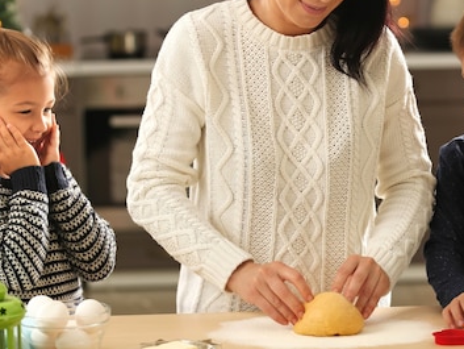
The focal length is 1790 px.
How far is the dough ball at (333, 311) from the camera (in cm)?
242.7
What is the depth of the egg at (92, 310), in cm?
227.3
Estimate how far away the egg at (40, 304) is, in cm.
227.1
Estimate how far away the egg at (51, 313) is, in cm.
225.7
